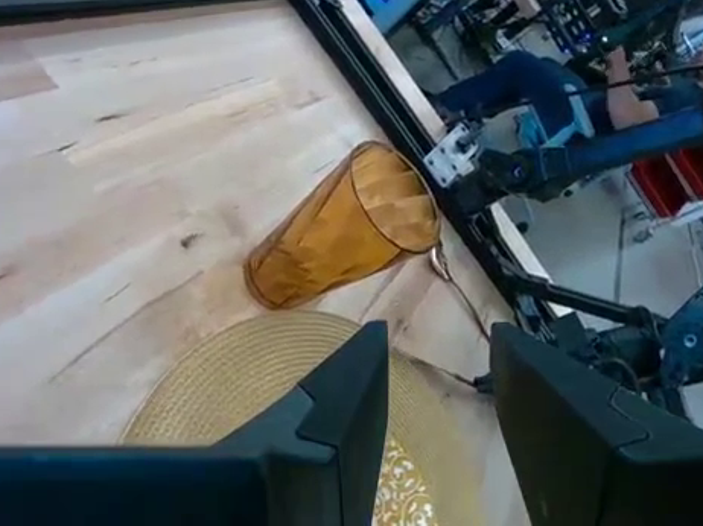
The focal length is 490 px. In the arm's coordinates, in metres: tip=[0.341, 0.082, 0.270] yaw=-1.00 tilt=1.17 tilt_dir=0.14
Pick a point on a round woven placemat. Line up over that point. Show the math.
Round woven placemat: pixel (244, 367)
Going straight down, the gripper lands at: (56, 511)
Gap right in the picture ≈ 0.092 m
Gap up in the picture ≈ 0.114 m
Picture right, in the arm's axes = (cos(yaw), sin(yaw)) = (cos(-1.00), sin(-1.00)) = (0.540, -0.841)
Picture up, in the arm's axes = (-sin(yaw), cos(yaw)) = (0.841, 0.540)
Move = gap right * picture right + gap up * picture up = 0.092 * (0.540, -0.841) + 0.114 * (0.841, 0.540) = (0.146, -0.016) m
New position = tip + move = (0.341, 0.082) + (0.146, -0.016) = (0.487, 0.066) m
Distance to move = sqrt(0.146^2 + (-0.016)^2) = 0.147 m
Lined up already (within 0.02 m)? 0.147 >= 0.02, so no
